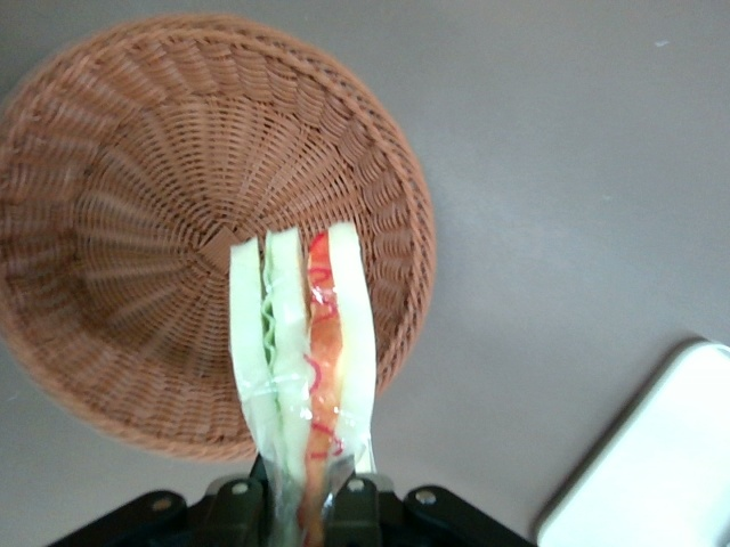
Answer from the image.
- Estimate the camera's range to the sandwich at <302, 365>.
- Roughly 12.5 cm.
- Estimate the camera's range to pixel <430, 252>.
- Roughly 29.6 cm.
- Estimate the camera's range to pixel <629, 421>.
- Roughly 40.7 cm.
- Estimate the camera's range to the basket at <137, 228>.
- Roughly 31.6 cm.
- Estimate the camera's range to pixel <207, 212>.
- Roughly 31.9 cm.
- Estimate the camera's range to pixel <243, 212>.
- Roughly 32.0 cm.
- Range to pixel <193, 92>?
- 29.9 cm or so.
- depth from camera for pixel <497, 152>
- I'd estimate 34.5 cm.
